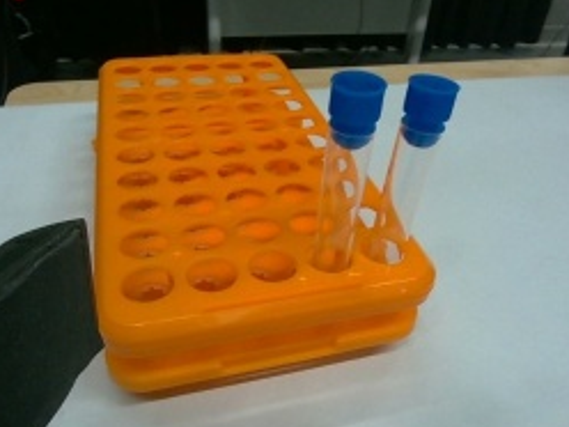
1. What's the range from the camera to the orange rack seen at x=248, y=221?
8.2 inches
2. Is the distance from the camera to the spot at x=565, y=276 smaller than the distance from the camera to the spot at x=58, y=63? Write 1 for yes and 0 for no.
1
3. Compute the depth of the spot at x=44, y=187 in camera coordinates.
11.9 inches
4. Give me the range from the camera to the spot at x=414, y=246.
7.9 inches
5. How far does the spot at x=482, y=83 lie from the point of view of this shot?
18.8 inches
6. Looking at this photo, what's the depth of the spot at x=283, y=421?
7.3 inches
7. Could you estimate how far the spot at x=200, y=409 is from the camera?
7.4 inches
